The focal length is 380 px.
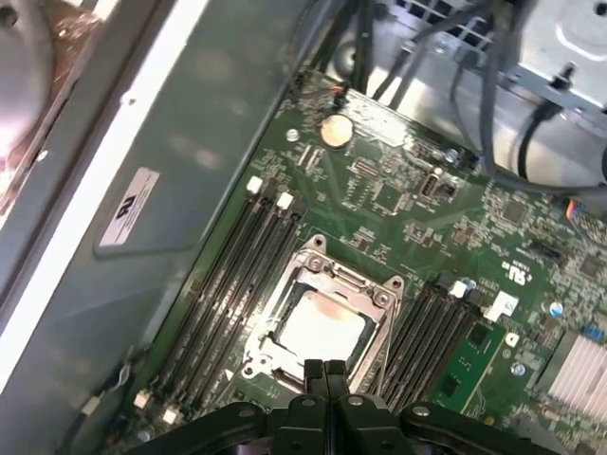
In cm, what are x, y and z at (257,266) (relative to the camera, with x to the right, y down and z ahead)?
(-2.8, 2.2, 23.8)

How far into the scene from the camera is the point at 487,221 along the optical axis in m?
0.235

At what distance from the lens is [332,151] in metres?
0.238

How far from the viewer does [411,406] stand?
110mm

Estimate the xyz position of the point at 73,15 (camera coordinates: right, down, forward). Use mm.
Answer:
(-158, -150, 258)

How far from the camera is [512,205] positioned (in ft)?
0.769

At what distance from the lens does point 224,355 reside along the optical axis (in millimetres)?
239

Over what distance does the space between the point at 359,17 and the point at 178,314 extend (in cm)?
22.7

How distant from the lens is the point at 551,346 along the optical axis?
0.767 ft

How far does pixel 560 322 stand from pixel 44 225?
27.3cm

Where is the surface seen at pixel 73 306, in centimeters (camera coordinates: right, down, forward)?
(-7.9, 2.6, 13.0)

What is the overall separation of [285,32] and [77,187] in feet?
0.467

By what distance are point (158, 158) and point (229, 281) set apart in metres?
0.121

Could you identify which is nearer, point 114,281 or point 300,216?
point 114,281

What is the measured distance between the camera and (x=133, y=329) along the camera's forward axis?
0.683 feet

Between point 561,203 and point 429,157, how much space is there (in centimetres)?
8.7

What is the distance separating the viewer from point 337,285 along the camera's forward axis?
231mm

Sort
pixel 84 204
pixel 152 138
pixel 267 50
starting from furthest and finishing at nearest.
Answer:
pixel 267 50, pixel 152 138, pixel 84 204

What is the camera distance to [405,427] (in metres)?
0.107

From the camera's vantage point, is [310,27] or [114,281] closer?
[114,281]

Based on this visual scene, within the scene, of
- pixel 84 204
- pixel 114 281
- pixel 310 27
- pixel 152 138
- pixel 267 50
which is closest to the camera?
pixel 84 204

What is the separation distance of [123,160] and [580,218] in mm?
261
